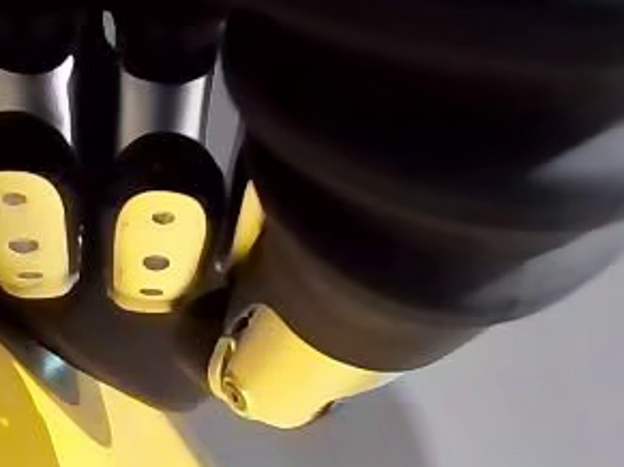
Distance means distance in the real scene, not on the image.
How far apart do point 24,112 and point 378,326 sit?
0.193 feet

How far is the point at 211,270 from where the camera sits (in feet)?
0.345

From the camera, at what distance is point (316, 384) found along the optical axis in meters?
0.107

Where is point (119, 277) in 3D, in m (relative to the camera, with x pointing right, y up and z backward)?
(-0.032, -0.007, -0.105)

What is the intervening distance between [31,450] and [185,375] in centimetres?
3.6

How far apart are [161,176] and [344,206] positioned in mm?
31

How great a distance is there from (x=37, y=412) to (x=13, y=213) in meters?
0.056

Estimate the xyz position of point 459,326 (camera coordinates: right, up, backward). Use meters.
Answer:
(0.018, -0.012, -0.086)

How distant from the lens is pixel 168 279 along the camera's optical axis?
0.342 feet

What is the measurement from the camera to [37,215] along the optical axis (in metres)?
0.092

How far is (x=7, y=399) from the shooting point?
0.375 feet

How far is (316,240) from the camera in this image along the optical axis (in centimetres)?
8.1

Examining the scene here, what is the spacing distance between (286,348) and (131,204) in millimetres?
33

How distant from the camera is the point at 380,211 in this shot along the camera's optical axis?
74 mm

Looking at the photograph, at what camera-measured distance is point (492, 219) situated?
69 mm

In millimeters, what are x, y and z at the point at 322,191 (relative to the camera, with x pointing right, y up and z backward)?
(1, 4, -76)

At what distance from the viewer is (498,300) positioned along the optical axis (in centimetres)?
8.2

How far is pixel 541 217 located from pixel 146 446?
0.163 m
